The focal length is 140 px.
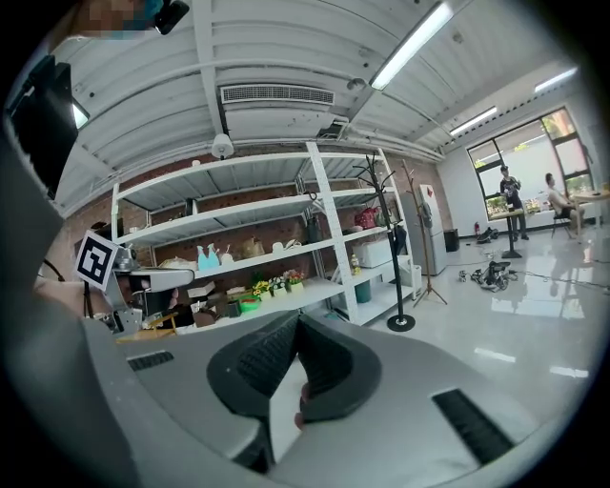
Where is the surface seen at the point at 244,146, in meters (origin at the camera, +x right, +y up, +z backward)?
(-0.786, 1.294, -1.644)

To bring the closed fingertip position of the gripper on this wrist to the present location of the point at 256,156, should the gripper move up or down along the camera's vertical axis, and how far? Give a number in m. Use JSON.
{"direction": "up", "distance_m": 0.777}

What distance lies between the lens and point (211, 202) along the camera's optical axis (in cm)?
153.0

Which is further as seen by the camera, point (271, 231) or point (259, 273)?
point (271, 231)

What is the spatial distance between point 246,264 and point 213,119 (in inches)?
66.43

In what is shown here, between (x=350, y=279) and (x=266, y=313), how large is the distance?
0.765 m

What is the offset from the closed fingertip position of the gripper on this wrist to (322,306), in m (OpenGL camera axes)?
(0.263, -0.787, -1.689)

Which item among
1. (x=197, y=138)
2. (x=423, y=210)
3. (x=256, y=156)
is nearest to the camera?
(x=256, y=156)

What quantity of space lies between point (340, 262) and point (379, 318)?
926 mm

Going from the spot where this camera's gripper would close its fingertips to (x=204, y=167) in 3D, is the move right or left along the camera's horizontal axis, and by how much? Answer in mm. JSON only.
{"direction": "left", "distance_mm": 790}

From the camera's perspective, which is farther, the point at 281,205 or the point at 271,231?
the point at 271,231

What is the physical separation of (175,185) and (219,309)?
1197mm

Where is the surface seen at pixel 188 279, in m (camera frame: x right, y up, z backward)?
(-0.202, -0.065, -0.211)

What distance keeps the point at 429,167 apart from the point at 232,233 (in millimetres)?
5188

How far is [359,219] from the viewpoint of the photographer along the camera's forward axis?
5.177ft

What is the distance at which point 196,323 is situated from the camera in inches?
33.77

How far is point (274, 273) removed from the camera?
67.19 inches

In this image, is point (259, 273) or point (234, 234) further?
point (234, 234)

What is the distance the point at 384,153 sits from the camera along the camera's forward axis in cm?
251.9

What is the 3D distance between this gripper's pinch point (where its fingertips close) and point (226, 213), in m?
1.078

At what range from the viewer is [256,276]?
136.7cm

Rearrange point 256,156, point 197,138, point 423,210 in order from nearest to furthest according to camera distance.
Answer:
point 256,156 → point 423,210 → point 197,138

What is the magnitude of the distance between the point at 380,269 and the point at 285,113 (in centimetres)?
202.8

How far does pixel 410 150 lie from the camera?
2.382 metres

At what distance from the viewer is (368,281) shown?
155.8cm

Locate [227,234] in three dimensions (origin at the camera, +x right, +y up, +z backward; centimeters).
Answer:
(-88.8, 9.1, -157.4)

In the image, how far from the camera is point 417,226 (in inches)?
78.07
